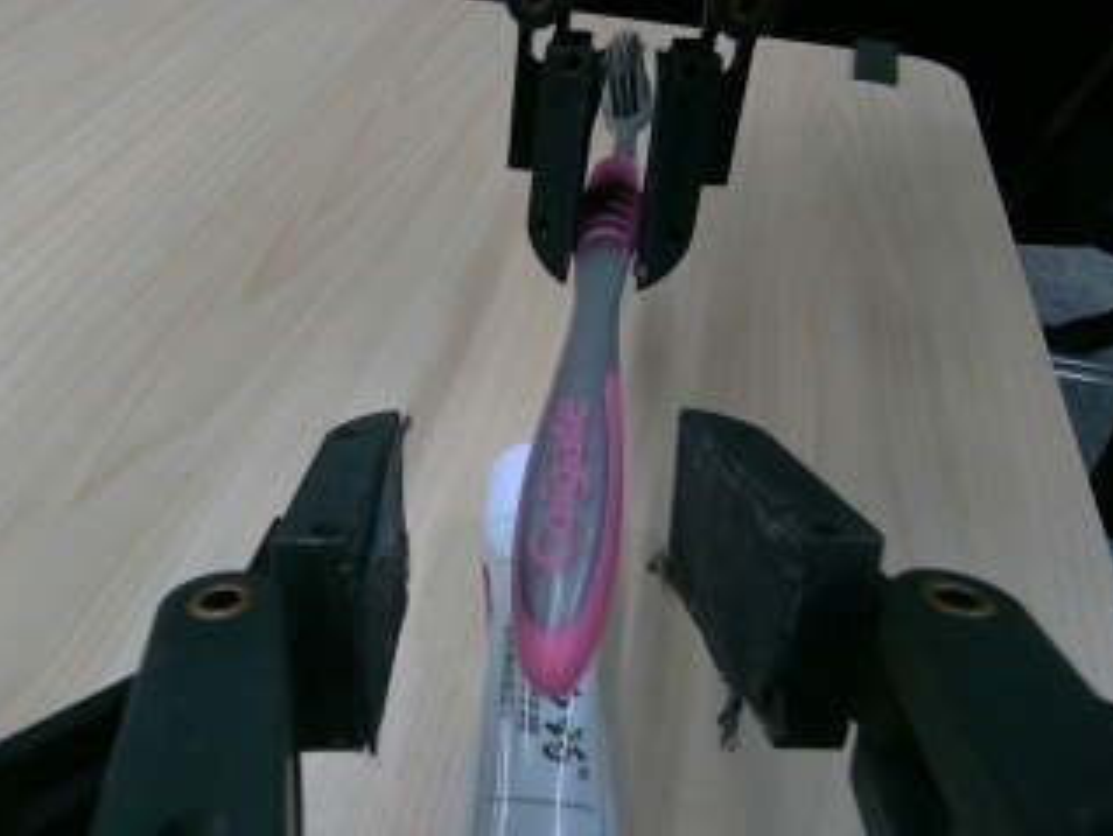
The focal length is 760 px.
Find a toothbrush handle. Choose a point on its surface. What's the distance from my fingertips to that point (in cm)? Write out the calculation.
Where the fingertips would meet: pixel (543, 466), depth: about 11.4 cm
Toothbrush handle: pixel (568, 515), depth: about 9.5 cm
Ahead = object depth - fingertip depth = 9.5 - 11.4 = -1.9 cm
Right of the fingertips: about 0.2 cm
Down from the fingertips: about 0.5 cm
Straight-line distance = sqrt(ahead^2 + right^2 + down^2) = sqrt((-1.9)^2 + 0.2^2 + 0.5^2) = 2.0 cm
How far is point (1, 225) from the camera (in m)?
0.276
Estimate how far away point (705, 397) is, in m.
0.225
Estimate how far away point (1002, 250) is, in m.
0.277
